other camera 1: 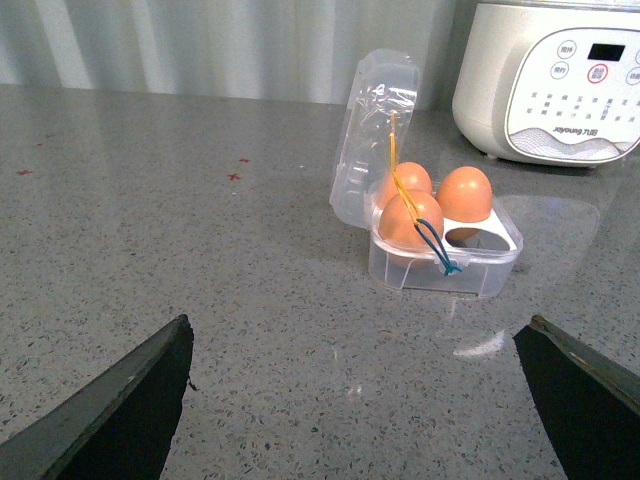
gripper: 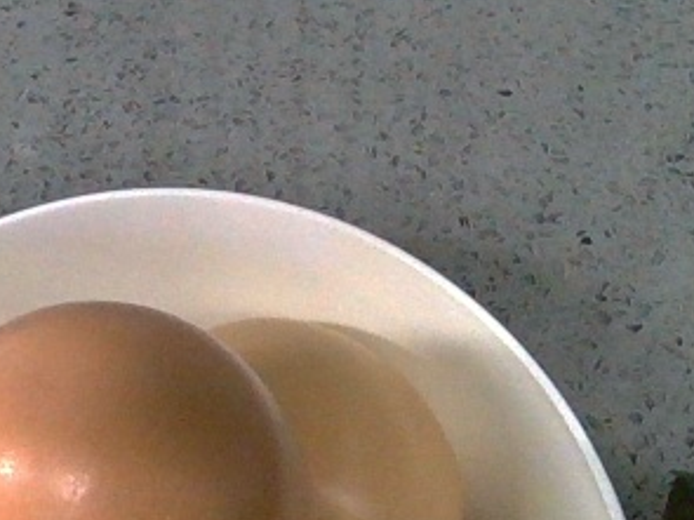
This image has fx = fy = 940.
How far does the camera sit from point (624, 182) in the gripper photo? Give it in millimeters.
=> About 214 mm
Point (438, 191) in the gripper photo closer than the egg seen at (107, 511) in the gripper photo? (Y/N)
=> N
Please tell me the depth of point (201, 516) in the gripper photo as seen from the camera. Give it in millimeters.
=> About 82 mm
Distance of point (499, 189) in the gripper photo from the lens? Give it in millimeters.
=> About 211 mm
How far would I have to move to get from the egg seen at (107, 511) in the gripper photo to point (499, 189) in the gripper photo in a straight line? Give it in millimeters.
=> About 146 mm
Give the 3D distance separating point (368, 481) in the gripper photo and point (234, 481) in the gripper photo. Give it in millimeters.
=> About 44 mm
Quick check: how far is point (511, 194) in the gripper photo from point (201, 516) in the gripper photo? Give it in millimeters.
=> About 141 mm
